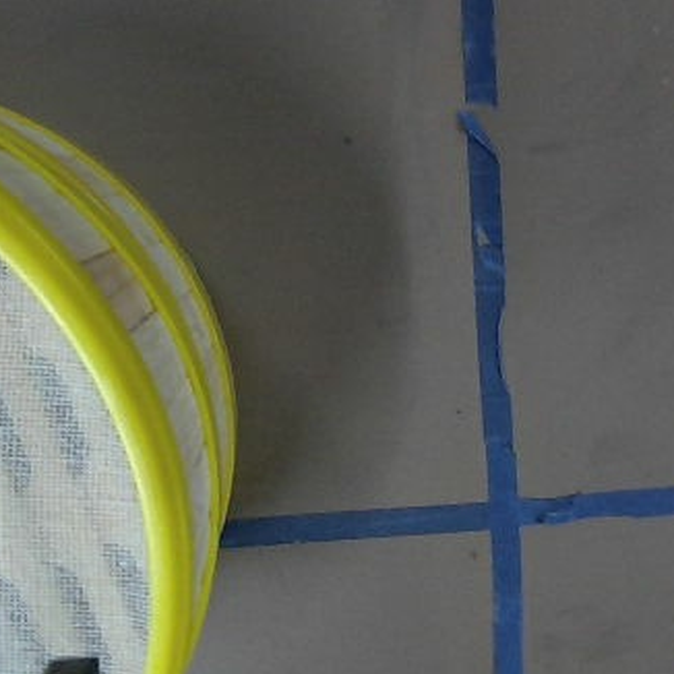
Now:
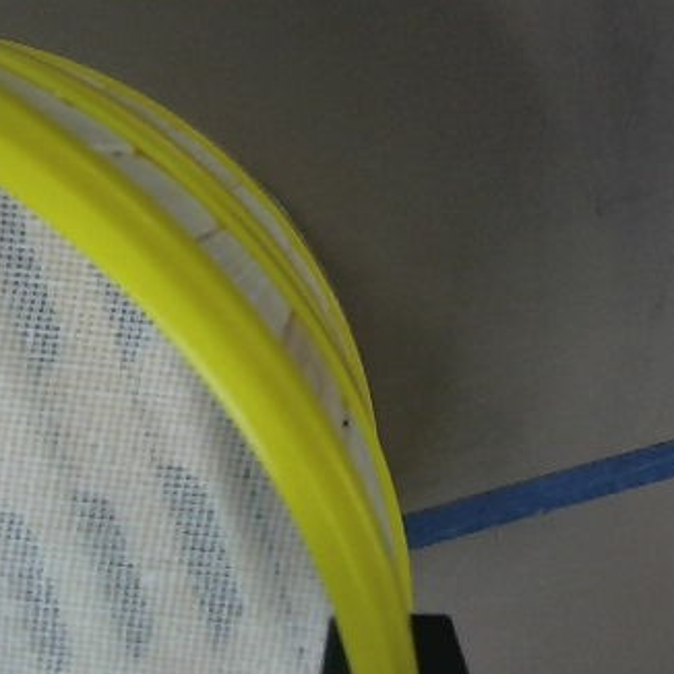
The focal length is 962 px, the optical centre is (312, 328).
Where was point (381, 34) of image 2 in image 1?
[244, 163]
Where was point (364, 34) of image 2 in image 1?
[232, 161]
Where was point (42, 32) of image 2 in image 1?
out of view
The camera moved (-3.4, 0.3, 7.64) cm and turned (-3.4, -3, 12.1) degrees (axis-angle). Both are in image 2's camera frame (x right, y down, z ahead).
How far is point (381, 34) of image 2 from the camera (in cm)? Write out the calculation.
Match in image 1: (244, 163)
Lens distortion: small
Without the rotation = (244, 163) rotated by (3.4, 3, -12.1) degrees = (254, 117)
Parallax in x = 254 - 381 = -127 px
Pixels from centre = 254 - 312 = -58 px
Depth = (focal length · move right - pixels from centre · move ahead) / parallax = (962 · (-3.4) - (-58) · 7.64) / (-127) = (-3270.8 - (-443.12)) / (-127) = -2827.68 / (-127) = 22.3 cm
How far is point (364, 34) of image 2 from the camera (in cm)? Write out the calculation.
Match in image 1: (232, 161)
Lens distortion: small
Without the rotation = (232, 161) rotated by (3.4, 3, -12.1) degrees = (242, 118)
Parallax in x = 242 - 364 = -122 px
Pixels from centre = 242 - 312 = -70 px
Depth = (focal length · move right - pixels from centre · move ahead) / parallax = (962 · (-3.4) - (-70) · 7.64) / (-122) = (-3270.8 - (-534.8)) / (-122) = -2736 / (-122) = 22.4 cm
